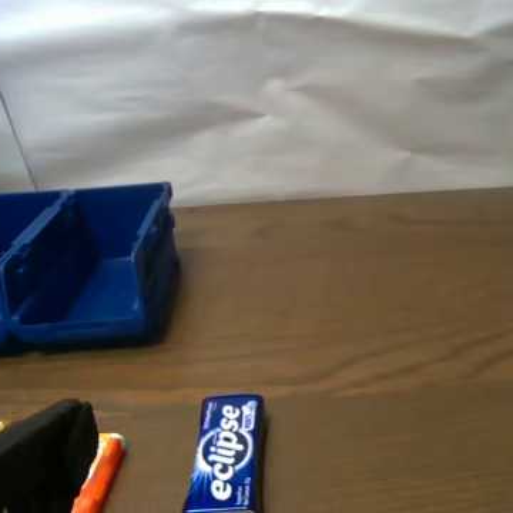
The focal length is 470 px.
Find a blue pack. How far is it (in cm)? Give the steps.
Position in the image: (224, 455)
Edge pixels: (196, 452), (265, 455)
Apparent size = sqrt((265 - 196)**2 + (455 - 452)**2) = 69 px
True size ~ 3.9 cm
Distance = focal length * true size / apparent size = 470 * 3.9 / 69 = 26.6 cm
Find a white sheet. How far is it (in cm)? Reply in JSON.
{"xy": [334, 86], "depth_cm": 53.1}
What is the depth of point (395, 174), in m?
0.600
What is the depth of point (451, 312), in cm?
40.3
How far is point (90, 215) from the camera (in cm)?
46.7
